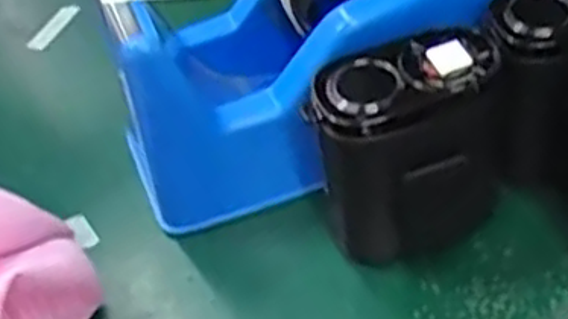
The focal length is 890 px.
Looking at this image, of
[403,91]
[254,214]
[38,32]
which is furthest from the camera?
[38,32]

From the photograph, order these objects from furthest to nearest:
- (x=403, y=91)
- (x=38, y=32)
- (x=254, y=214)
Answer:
1. (x=38, y=32)
2. (x=254, y=214)
3. (x=403, y=91)

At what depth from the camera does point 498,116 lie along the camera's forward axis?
30.5cm

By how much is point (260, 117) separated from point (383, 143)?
67 millimetres

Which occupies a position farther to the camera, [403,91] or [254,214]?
[254,214]

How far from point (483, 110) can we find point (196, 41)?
0.14 meters

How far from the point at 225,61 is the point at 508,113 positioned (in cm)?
13.1

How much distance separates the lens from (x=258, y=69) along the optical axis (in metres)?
0.39

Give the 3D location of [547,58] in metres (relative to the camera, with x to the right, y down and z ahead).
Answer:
(0.093, -0.036, 0.305)

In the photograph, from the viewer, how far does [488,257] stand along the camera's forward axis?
34.3 cm

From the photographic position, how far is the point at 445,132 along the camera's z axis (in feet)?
0.97

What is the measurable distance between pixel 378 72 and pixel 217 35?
0.10 meters

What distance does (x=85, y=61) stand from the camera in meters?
0.52

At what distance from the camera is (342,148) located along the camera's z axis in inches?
11.72

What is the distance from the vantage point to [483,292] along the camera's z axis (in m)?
0.33

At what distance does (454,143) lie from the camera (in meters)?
0.30

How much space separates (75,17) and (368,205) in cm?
23.9

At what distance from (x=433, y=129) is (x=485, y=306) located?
78mm

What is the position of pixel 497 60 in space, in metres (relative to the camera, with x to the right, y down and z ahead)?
(0.074, -0.034, 0.300)

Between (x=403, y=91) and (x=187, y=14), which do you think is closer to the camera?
(x=403, y=91)

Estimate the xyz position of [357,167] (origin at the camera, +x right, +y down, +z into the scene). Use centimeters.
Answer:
(2.5, 0.3, 30.1)

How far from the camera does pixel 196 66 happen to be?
382 millimetres
